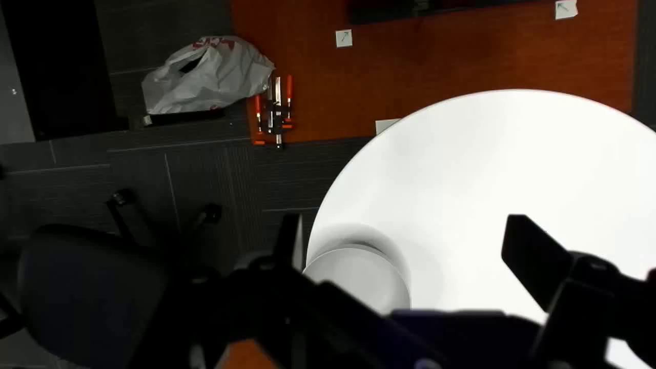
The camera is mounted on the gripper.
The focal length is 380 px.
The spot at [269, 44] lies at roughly 1.268 metres from the camera.
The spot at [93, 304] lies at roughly 1.069 metres from the camera.
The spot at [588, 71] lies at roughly 1.118 metres from the camera.
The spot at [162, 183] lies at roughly 1.467 metres from the camera.
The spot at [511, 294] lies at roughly 0.576 metres from the camera.
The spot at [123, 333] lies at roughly 1.073 metres from the camera.
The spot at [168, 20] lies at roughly 1.318 metres from the camera.
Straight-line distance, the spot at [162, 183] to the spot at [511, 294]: 1.303 metres.
